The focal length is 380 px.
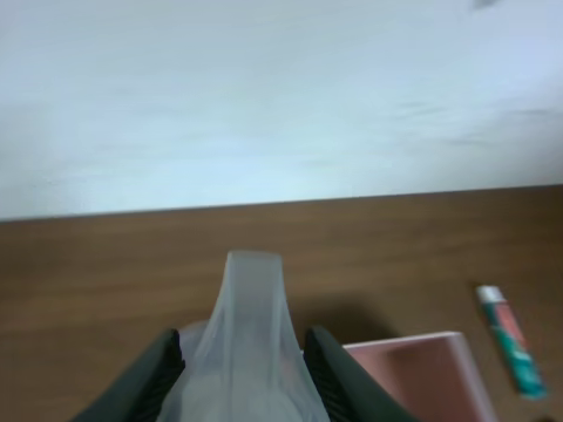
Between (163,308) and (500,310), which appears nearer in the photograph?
(163,308)

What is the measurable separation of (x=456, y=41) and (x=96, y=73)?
13.23 inches

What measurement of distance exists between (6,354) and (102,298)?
0.12m

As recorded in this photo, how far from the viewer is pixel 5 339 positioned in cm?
41.4

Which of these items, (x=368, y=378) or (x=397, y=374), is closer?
(x=368, y=378)

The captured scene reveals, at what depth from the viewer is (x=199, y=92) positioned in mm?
364

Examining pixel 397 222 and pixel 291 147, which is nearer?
pixel 291 147

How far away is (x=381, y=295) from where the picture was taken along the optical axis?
54.9 centimetres

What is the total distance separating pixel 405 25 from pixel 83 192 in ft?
1.34

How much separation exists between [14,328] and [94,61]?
13.02 inches

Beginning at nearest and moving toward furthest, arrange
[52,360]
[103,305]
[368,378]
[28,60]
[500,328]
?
[368,378] < [28,60] < [52,360] < [103,305] < [500,328]

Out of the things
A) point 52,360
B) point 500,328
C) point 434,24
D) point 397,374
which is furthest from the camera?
point 500,328

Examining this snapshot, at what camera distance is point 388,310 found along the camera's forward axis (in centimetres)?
54.0

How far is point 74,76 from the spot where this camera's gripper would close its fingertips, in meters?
0.32

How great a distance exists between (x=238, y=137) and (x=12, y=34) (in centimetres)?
23.3

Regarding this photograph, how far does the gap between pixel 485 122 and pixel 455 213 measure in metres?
0.19

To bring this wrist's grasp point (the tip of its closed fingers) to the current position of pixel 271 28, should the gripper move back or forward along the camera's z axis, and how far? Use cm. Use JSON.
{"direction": "forward", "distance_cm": 22.5}

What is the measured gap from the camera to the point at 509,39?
39.1cm

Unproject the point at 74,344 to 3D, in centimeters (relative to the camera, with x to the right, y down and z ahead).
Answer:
(-24.6, 15.8, 42.9)

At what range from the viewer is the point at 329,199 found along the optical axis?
615mm

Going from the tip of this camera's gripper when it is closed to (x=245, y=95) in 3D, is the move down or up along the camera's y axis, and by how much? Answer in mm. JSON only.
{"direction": "up", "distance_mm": 150}

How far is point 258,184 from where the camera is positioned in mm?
540

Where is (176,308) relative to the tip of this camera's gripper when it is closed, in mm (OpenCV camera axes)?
(-125, 91, 381)

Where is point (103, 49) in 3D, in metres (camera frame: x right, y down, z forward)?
(-0.146, -0.133, 0.301)

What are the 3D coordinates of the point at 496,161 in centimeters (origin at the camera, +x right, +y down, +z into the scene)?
(33.2, -7.7, 61.9)

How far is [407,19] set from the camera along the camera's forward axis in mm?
343

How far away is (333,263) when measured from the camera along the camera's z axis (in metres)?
0.56
